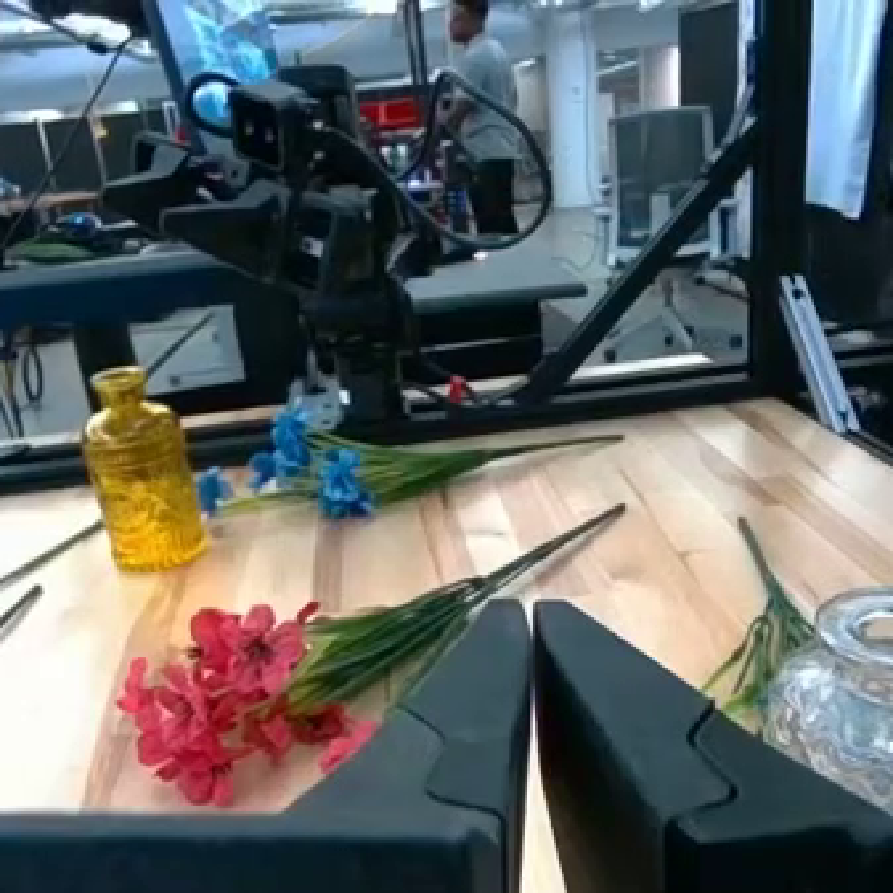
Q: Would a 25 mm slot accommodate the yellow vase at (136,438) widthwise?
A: no
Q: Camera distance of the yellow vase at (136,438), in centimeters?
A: around 54.0 cm
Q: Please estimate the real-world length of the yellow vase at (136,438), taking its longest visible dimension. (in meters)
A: around 0.132 m
